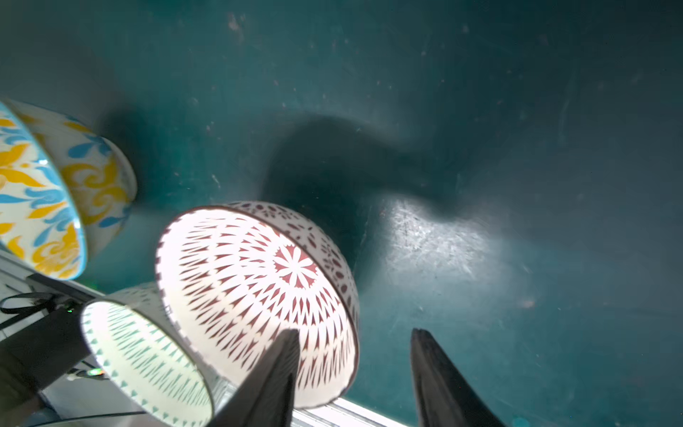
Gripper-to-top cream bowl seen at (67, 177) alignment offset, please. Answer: 158 mm left / 43 mm up
